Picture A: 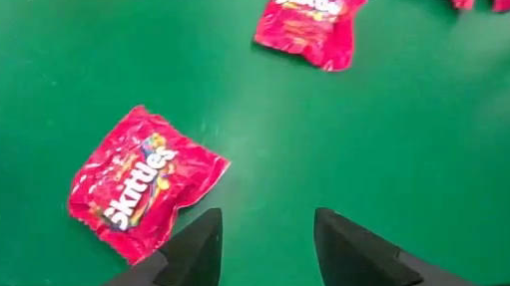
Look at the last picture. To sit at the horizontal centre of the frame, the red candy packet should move right.
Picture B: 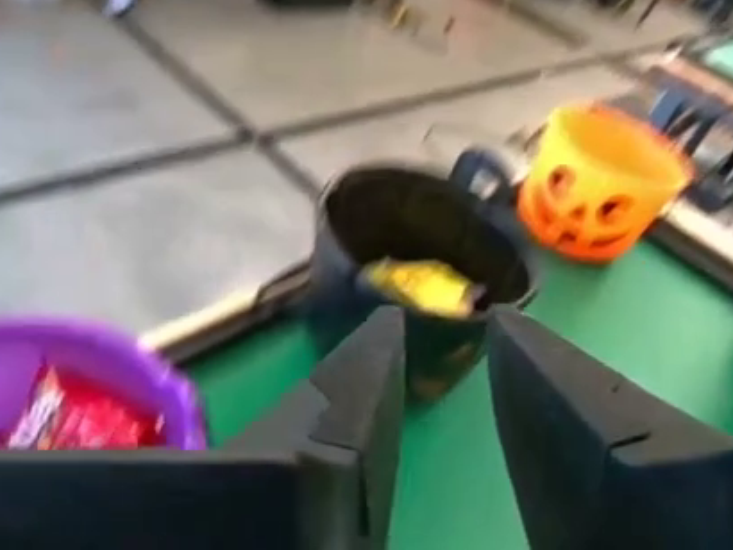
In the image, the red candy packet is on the left.
